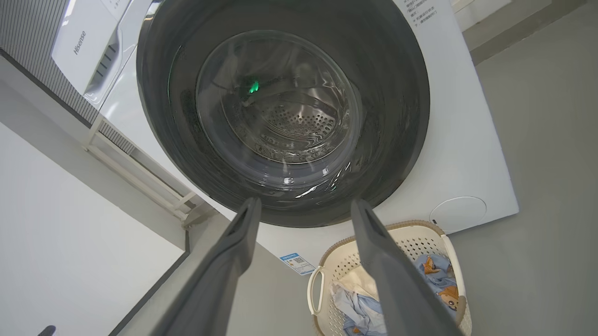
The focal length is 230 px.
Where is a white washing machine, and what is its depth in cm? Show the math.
Pixel: (304, 104)
Opposite edges: (122, 132), (495, 132)
Size in the image = 495 - 122 = 373 px
Actual size ≈ 68.2 cm
Distance from the camera = focal length × actual size / size in the image = 230 × 68.2 / 373 = 42.1 cm
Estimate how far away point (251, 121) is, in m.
0.444
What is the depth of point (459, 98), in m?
0.334
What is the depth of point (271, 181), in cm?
49.4
